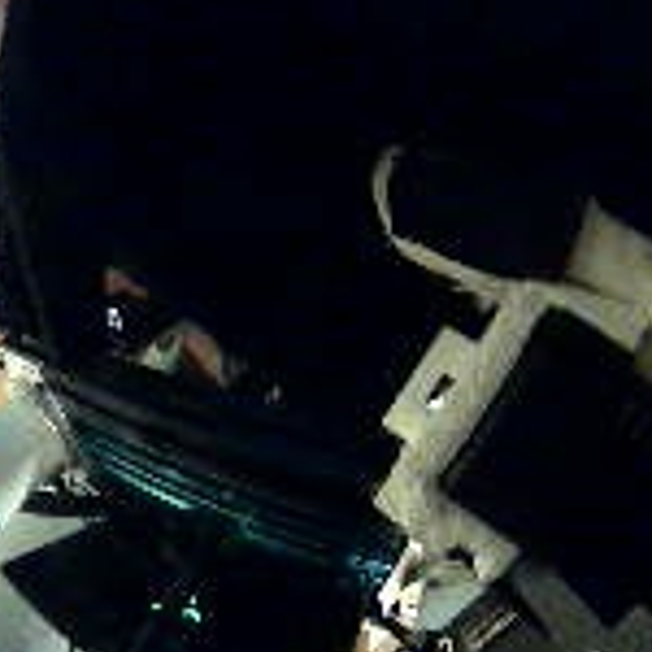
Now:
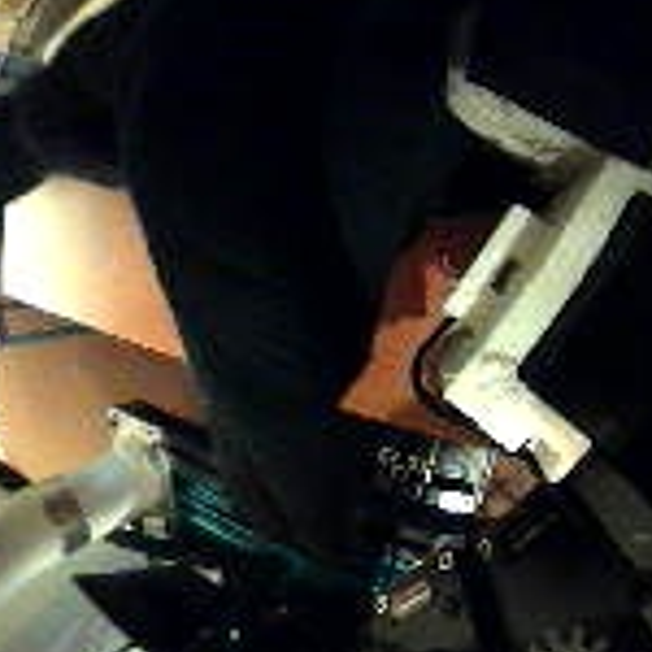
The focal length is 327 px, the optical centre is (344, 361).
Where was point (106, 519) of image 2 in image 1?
[12, 492]
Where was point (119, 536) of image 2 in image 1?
[36, 503]
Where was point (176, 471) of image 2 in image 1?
[74, 416]
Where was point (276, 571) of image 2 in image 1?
[222, 531]
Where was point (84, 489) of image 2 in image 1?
out of view
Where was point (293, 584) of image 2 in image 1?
[247, 546]
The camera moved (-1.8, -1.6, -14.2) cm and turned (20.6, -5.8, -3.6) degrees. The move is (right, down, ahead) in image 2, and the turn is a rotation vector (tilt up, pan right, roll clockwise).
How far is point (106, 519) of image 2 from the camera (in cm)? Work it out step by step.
Same point in image 1: (12, 492)
Lens distortion: too large to triangulate
Depth ≈ 31.8 cm
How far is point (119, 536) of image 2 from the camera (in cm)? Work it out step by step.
Same point in image 1: (36, 503)
Lens distortion: too large to triangulate
Depth ≈ 37.5 cm
